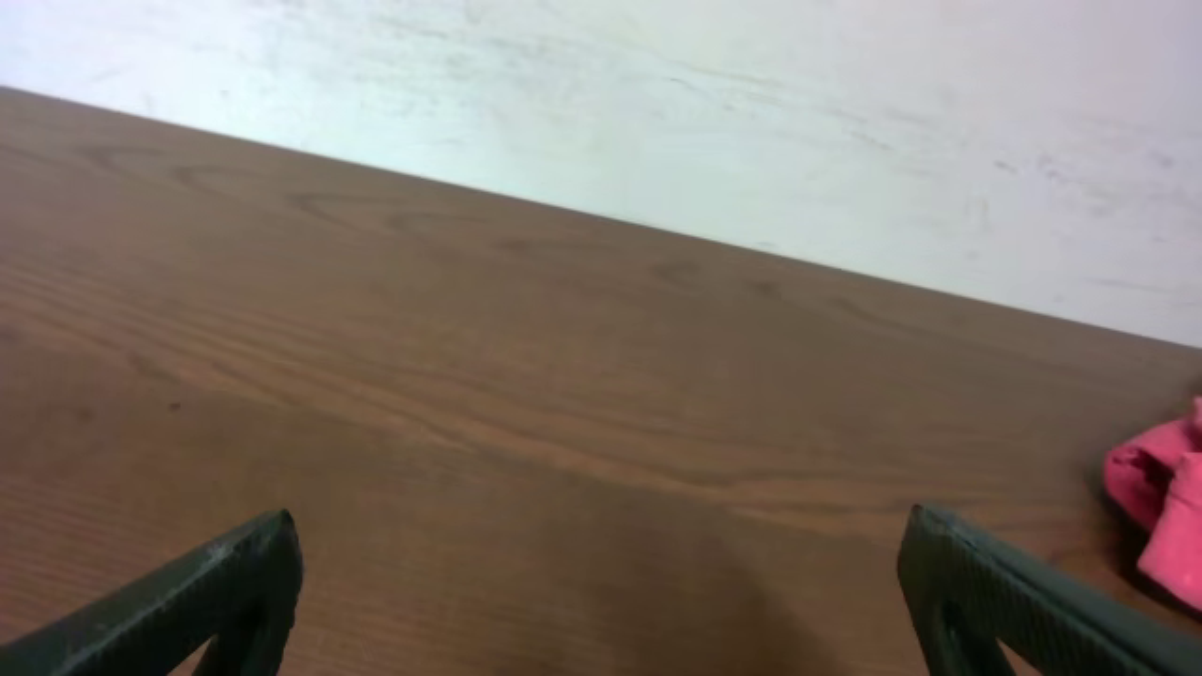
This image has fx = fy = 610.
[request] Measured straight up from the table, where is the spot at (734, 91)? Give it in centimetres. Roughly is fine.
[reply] Its height is 14 cm.
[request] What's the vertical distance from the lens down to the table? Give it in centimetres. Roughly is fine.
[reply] It's 25 cm up.
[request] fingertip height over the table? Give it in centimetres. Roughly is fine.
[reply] The drop is 17 cm.
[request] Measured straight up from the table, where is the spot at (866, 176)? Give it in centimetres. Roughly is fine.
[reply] Its height is 10 cm.
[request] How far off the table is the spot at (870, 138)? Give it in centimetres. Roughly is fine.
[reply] It's 13 cm up.
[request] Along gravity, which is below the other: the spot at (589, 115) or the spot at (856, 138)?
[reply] It's the spot at (589, 115).
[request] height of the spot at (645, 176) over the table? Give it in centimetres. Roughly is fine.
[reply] It's 5 cm up.
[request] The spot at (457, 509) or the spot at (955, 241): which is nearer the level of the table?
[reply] The spot at (457, 509) is lower.
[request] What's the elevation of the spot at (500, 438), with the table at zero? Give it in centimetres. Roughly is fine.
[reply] It's 0 cm up.
